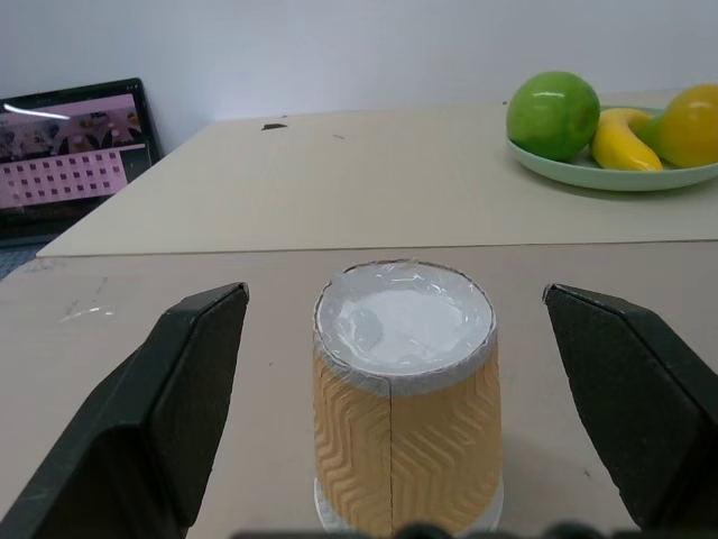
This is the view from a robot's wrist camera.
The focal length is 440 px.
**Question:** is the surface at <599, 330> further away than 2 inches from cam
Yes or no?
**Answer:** Yes

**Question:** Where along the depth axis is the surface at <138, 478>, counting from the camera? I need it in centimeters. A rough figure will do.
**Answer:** 6 centimeters

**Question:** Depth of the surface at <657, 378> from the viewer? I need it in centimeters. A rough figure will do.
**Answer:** 7 centimeters

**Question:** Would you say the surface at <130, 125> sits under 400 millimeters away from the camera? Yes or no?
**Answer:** No

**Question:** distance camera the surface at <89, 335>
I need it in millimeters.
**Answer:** 265 millimeters

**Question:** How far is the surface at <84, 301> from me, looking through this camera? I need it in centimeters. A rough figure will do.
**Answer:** 30 centimeters

